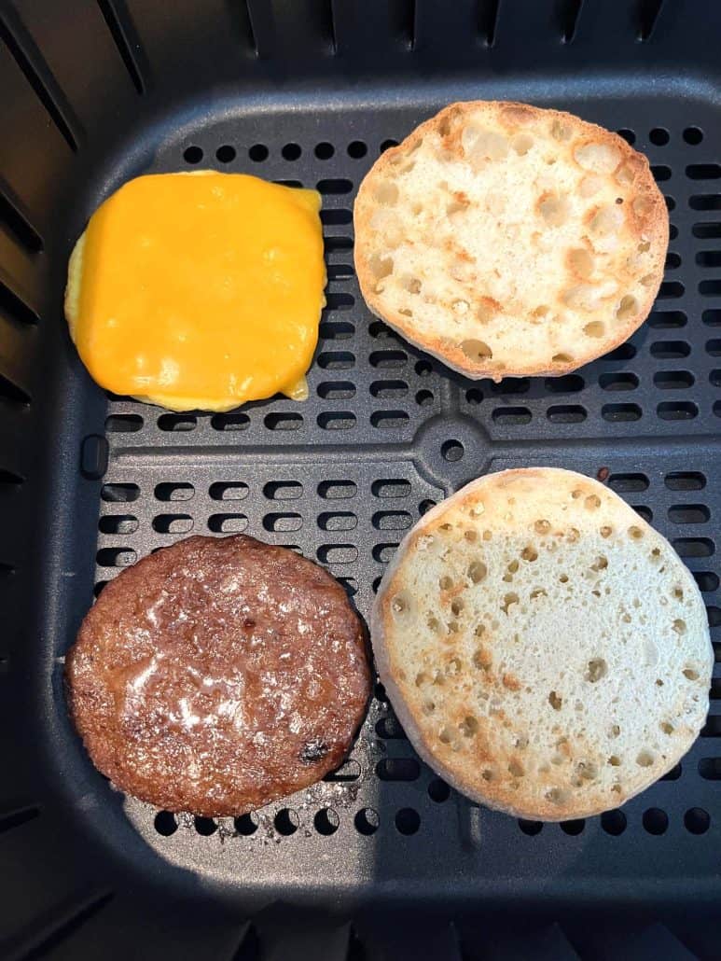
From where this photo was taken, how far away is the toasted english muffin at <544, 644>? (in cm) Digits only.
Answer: 27
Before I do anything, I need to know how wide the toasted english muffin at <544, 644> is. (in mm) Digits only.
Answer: 88
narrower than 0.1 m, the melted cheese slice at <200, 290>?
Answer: Yes
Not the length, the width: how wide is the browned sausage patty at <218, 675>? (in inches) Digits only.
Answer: 3
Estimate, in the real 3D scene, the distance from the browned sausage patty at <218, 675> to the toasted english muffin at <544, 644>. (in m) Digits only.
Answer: 0.08
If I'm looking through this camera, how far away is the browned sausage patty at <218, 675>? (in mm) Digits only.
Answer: 278
